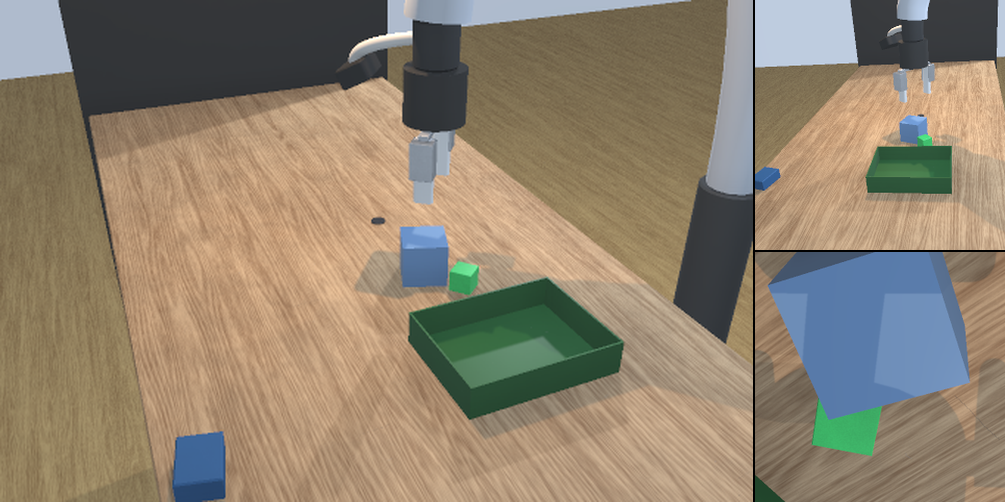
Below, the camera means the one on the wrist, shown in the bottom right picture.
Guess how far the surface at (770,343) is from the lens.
26.0 cm
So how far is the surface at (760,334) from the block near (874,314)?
8.5 cm
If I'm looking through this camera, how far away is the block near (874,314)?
19.1 cm
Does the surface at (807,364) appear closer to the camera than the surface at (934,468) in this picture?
Yes
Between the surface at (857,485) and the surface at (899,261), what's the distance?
14.5 cm
